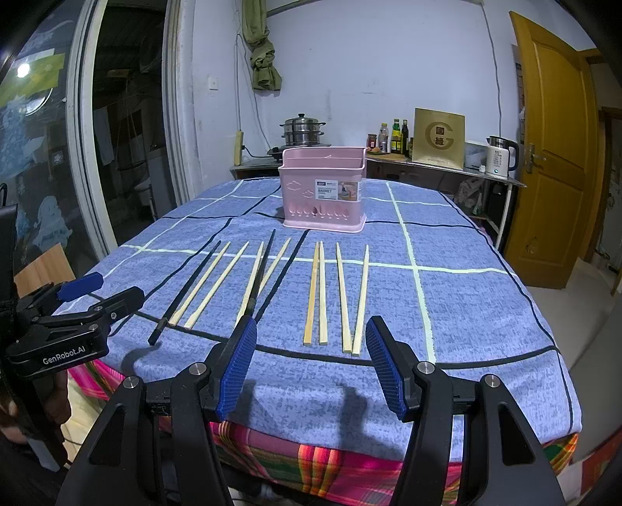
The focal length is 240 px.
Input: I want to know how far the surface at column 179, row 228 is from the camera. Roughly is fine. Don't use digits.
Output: Forty-seven centimetres
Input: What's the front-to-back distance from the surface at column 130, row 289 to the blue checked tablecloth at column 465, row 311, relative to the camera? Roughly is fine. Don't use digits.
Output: Seven centimetres
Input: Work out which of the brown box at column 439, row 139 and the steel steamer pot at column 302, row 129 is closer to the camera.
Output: The brown box
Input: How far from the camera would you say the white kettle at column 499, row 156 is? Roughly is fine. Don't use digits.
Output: Ninety centimetres
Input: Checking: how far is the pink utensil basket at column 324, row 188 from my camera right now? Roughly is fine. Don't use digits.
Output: Thirty-eight centimetres
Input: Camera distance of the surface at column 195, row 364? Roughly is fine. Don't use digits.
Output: Eight centimetres
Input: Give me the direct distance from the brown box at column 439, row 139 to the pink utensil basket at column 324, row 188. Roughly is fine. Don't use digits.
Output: One hundred five centimetres
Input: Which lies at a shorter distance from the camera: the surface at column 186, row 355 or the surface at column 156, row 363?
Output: The surface at column 156, row 363
